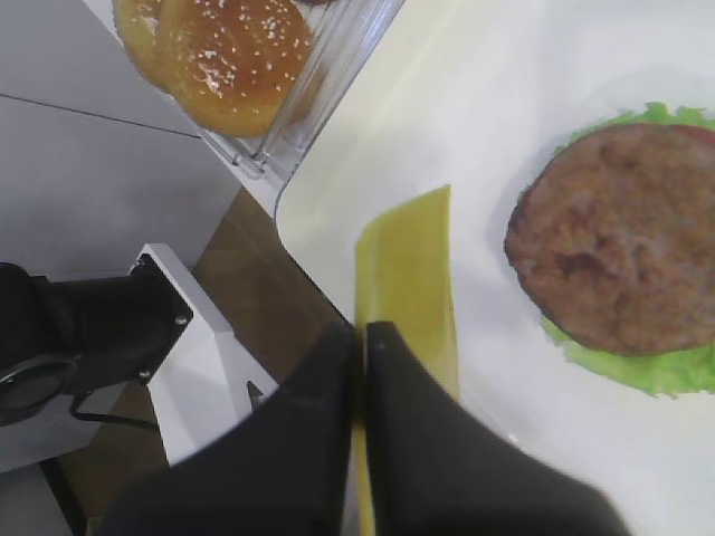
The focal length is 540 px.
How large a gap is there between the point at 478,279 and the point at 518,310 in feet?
0.085

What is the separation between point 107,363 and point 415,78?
32.4cm

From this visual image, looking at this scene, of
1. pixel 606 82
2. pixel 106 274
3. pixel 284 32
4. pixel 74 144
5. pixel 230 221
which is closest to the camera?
pixel 606 82

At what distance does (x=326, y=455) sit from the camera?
0.217 feet

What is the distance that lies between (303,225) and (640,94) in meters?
0.194

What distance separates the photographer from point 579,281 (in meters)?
0.223

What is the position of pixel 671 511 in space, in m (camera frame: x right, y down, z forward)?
(0.137, 0.115, 0.242)

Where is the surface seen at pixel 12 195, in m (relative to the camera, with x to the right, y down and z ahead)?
(-0.675, -0.107, 1.068)

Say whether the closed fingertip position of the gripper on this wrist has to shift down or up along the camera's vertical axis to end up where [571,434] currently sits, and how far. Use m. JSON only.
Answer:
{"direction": "down", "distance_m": 0.056}

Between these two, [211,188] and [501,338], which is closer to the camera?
[501,338]

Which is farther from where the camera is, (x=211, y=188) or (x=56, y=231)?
(x=211, y=188)

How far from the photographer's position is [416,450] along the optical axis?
0.220 feet

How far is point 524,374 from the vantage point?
276 millimetres

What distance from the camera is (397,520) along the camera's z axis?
0.194ft

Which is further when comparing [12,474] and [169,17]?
[12,474]

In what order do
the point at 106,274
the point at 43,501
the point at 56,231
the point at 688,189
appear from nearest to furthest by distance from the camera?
1. the point at 688,189
2. the point at 56,231
3. the point at 106,274
4. the point at 43,501

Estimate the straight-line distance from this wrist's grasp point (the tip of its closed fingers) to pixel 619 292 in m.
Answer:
0.140

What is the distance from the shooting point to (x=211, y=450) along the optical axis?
2.65 inches

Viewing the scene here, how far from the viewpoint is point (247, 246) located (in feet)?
5.163

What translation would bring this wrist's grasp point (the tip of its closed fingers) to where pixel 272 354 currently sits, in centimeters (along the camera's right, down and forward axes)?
(-24.9, 25.9, 141.5)

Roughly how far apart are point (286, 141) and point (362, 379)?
9.79 inches

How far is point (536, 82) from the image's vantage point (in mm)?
271

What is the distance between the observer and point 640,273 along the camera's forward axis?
0.690ft

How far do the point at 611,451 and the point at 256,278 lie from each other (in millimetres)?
1368

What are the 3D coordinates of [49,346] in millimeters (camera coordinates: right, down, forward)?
(-214, 66, 379)

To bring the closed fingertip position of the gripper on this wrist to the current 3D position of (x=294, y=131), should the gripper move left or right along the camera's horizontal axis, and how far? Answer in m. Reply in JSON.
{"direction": "left", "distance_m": 0.040}

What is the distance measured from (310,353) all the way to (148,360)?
431 millimetres
